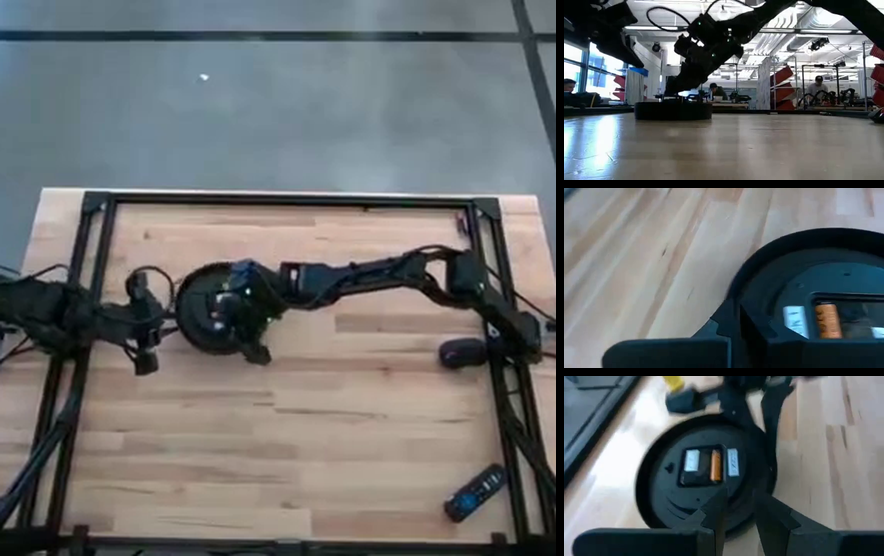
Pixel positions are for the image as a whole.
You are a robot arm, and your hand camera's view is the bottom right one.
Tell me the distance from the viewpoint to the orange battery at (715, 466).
0.218 m

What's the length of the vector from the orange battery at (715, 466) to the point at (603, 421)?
0.323 m

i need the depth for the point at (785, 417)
0.289 m

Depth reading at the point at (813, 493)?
0.217 m

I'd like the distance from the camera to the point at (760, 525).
0.088 m

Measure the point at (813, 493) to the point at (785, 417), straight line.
0.144 m

